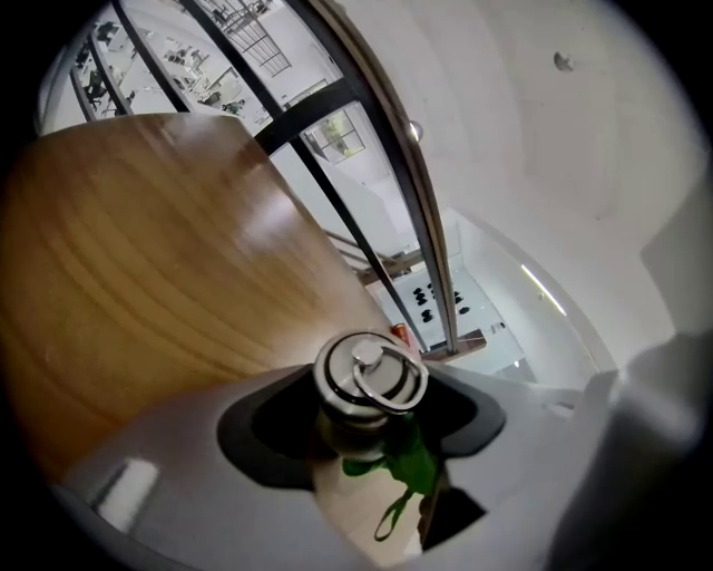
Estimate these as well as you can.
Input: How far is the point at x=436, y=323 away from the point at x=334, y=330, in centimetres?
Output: 354 cm
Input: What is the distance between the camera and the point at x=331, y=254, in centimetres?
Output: 35 cm
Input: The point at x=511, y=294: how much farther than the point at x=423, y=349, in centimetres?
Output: 165 cm
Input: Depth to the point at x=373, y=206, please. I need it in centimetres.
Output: 184 cm
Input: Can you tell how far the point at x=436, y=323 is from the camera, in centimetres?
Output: 329 cm
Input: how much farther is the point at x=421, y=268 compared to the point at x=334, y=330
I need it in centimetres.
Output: 372 cm
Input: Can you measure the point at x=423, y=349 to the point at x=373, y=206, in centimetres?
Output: 158 cm
